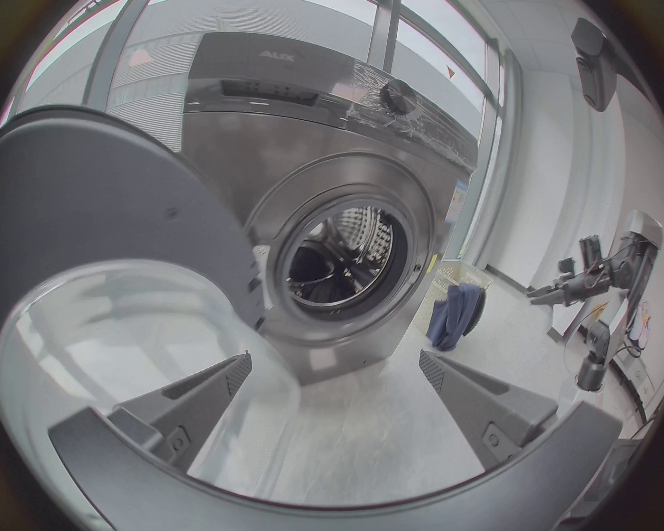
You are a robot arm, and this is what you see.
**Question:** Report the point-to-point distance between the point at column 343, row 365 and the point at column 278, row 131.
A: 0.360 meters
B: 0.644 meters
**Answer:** B

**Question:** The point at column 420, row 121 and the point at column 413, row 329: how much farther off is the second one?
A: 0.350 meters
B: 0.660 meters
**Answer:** B

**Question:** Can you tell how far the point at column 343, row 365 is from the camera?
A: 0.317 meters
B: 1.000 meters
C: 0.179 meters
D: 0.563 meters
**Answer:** D

